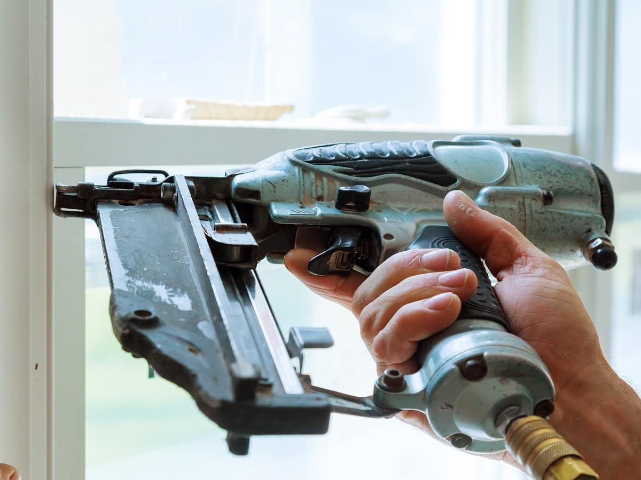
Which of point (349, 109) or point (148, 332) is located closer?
point (148, 332)

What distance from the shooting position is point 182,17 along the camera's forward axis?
85 cm

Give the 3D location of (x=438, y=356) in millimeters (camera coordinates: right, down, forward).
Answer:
(78, 76, 418)

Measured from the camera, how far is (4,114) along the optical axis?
505mm

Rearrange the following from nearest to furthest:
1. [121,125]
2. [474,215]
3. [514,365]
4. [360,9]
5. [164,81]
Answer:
[514,365] → [474,215] → [121,125] → [164,81] → [360,9]

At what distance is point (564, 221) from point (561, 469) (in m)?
0.35

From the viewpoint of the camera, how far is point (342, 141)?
88 centimetres

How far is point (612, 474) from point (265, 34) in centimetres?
71

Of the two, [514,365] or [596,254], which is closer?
[514,365]

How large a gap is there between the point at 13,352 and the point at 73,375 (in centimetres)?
18

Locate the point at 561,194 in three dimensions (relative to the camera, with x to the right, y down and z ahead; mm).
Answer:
(244, -46, 638)

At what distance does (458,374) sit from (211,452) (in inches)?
24.5

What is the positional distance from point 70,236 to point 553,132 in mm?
831

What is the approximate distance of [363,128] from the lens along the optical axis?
0.90 meters

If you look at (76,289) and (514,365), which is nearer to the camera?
(514,365)

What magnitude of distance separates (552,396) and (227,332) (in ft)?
0.70

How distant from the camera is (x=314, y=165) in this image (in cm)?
58

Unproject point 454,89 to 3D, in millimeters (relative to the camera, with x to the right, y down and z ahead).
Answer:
(250, -281, 1185)

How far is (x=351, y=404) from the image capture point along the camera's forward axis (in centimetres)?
40

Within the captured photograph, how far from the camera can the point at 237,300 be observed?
15.1 inches

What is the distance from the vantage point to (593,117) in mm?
1134

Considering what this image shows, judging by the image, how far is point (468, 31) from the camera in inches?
46.2

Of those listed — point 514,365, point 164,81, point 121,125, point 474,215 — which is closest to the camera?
point 514,365
